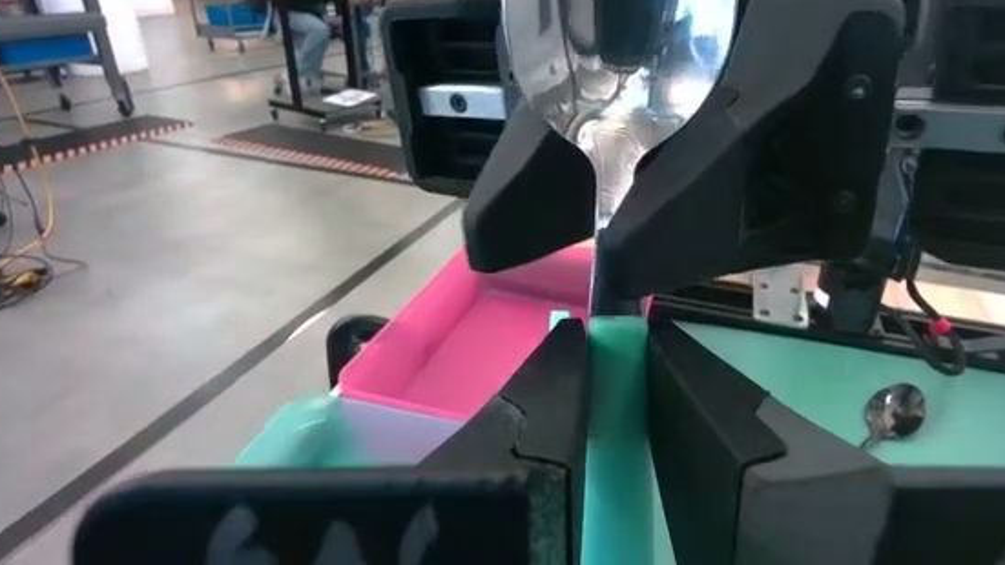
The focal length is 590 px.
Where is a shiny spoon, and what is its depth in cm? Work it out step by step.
Location: (894, 410)
Opposite edges: (865, 422), (926, 403)
Size in the image = √((926 - 865)² + (422 - 403)²) = 64 px
True size ≈ 4.9 cm
Depth = focal length × true size / size in the image = 590 × 4.9 / 64 = 45.2 cm
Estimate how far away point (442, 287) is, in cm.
52.1
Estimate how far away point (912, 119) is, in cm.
13.2
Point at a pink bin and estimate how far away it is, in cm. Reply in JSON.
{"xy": [460, 338], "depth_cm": 53.5}
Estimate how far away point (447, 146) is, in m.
0.192
